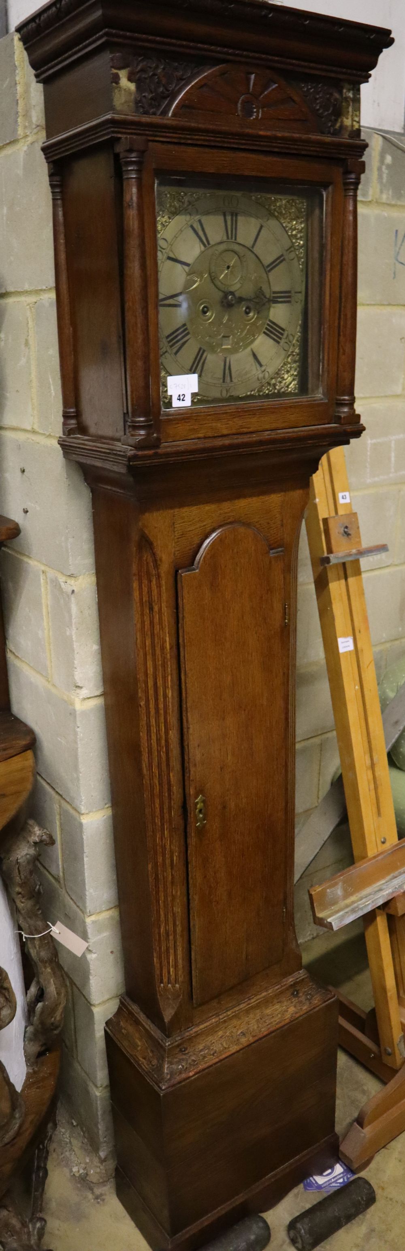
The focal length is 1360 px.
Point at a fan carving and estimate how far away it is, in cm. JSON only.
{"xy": [245, 100], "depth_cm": 194.8}
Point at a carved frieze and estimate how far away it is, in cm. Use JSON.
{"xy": [234, 95], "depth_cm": 193.5}
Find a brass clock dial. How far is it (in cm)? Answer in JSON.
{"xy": [230, 290], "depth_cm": 201.3}
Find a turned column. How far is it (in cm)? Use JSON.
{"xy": [136, 303], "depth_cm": 188.6}
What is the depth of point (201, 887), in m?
2.314
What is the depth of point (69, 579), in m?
2.299
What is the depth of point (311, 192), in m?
2.076
